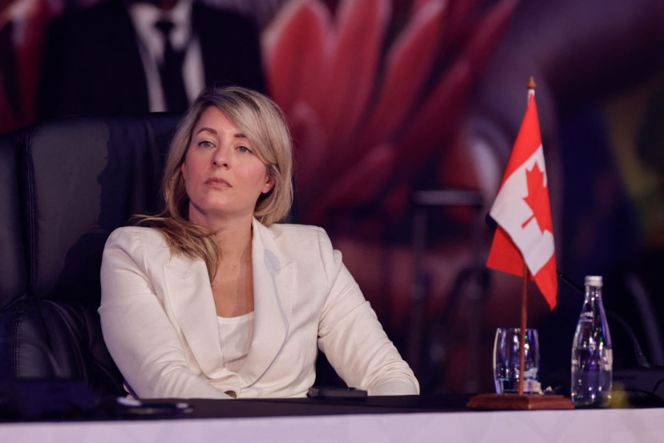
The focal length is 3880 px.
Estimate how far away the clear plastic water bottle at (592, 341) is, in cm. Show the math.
Opposite edges: (592, 275), (592, 408)
Physical span ≈ 21.0 cm
Apparent span = 408 - 275 = 133 px
Distance = focal length · physical span / apparent span = 3880 · 21.0 / 133 = 612.6 cm
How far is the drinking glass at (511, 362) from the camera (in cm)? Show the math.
Opposite edges: (516, 327), (516, 393)
Physical span ≈ 10.5 cm
Apparent span = 393 - 327 = 66 px
Distance = focal length · physical span / apparent span = 3880 · 10.5 / 66 = 617.3 cm
